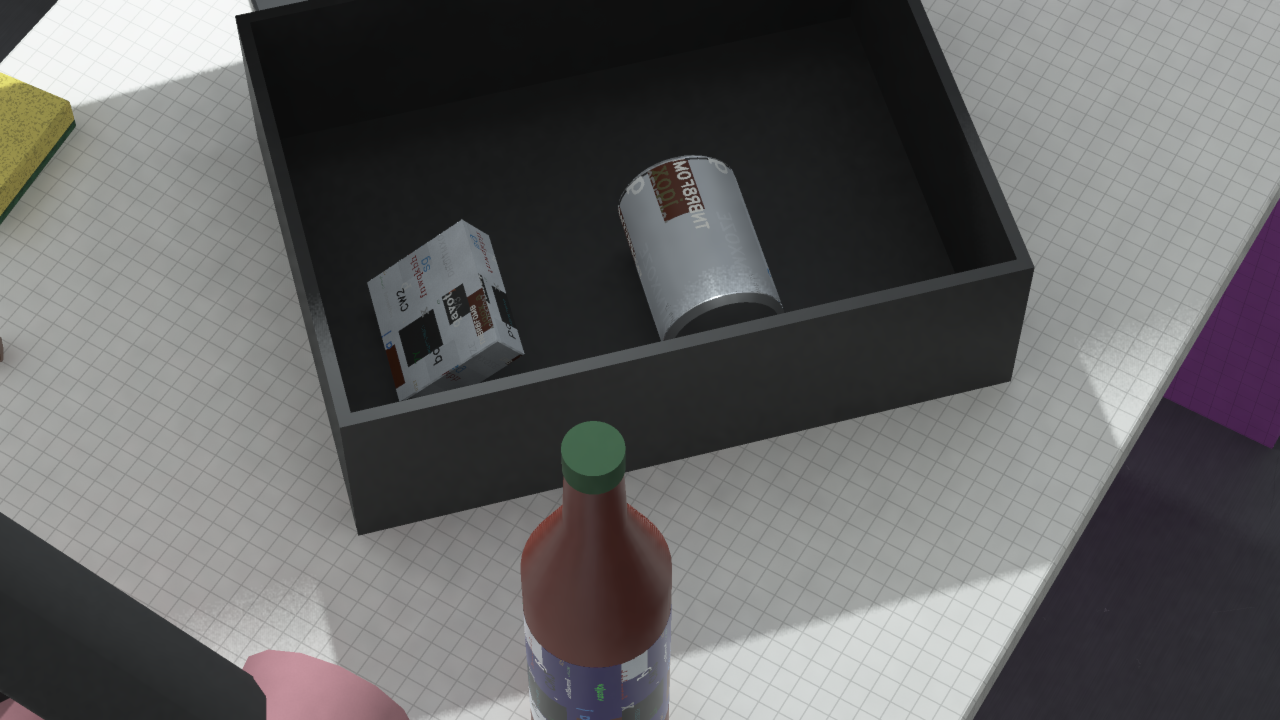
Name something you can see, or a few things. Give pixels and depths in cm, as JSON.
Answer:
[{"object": "box", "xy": [445, 314], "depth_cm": 165.0}]

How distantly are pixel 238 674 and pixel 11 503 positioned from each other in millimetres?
369

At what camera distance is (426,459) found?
1578 mm

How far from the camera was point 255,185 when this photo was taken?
1.76 metres

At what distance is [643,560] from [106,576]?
0.39m

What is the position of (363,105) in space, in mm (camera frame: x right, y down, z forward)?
(-175, -161, 1774)

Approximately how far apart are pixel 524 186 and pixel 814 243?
0.18 metres

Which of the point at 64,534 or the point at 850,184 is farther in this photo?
the point at 850,184

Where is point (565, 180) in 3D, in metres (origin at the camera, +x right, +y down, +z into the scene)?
(-0.047, -0.113, 1.762)

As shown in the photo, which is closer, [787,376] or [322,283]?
[787,376]

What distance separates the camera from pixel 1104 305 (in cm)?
171.5

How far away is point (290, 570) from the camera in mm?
1615

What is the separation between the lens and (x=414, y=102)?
178.6 centimetres

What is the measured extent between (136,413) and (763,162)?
420 mm

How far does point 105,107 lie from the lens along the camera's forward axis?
1797 millimetres

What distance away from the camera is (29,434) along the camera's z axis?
166.5 cm

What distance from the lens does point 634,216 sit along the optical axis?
5.491 ft

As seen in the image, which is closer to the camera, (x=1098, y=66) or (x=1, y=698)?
(x=1, y=698)
